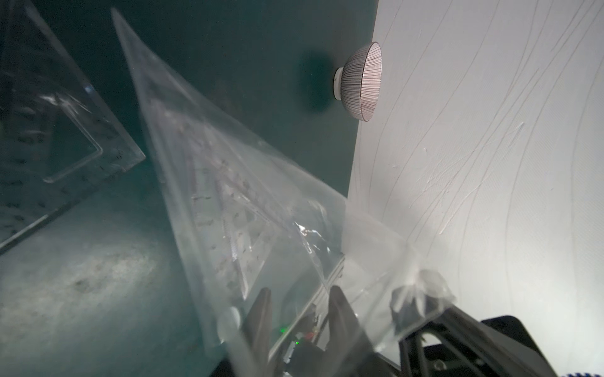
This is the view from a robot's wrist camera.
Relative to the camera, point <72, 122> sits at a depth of 4.3 in.
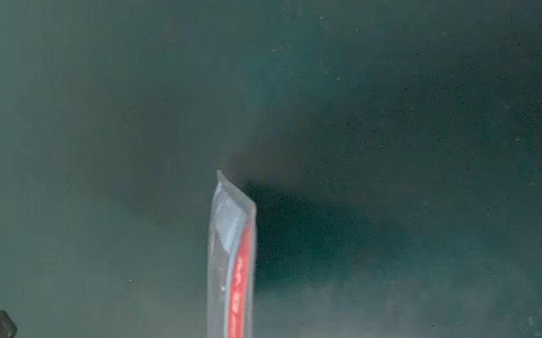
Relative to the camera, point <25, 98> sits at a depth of 19.4 in.
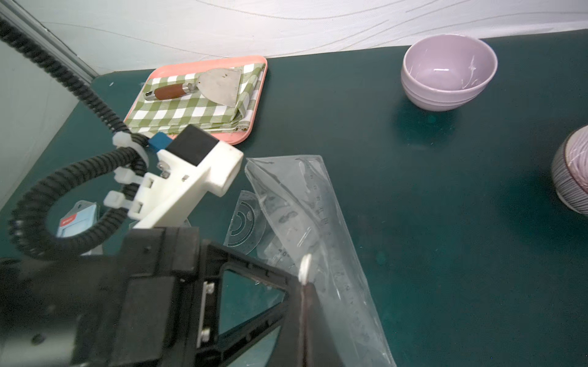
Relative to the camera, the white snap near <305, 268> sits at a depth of 3.2 in.
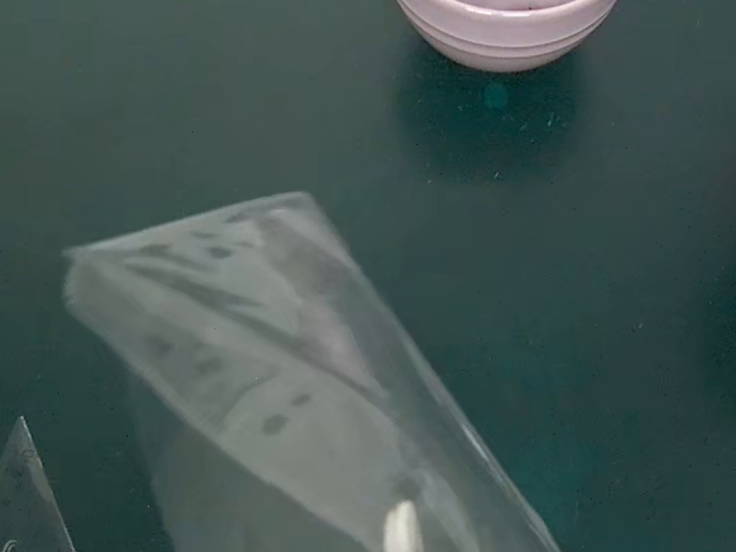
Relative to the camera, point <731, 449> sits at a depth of 10.3 in.
